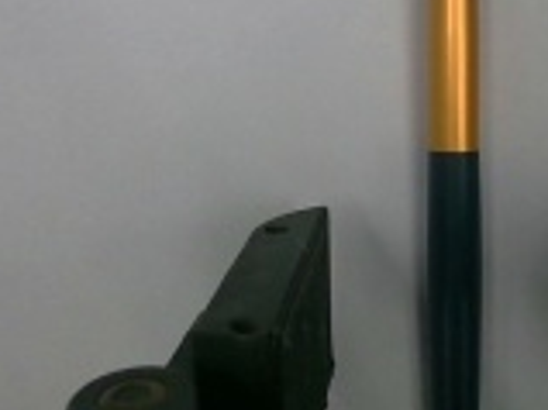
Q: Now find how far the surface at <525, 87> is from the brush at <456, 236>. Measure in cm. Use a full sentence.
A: The brush at <456, 236> and the surface at <525, 87> are 2.4 centimeters apart.
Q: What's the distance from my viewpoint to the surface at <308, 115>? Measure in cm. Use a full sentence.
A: The surface at <308, 115> sits 10.8 centimeters from the camera.
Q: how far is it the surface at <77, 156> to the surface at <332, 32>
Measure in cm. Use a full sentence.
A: The 3D distance between the surface at <77, 156> and the surface at <332, 32> comes to 3.9 centimeters.
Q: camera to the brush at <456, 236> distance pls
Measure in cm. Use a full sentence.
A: From where the picture was taken, the brush at <456, 236> is about 10.2 centimeters away.
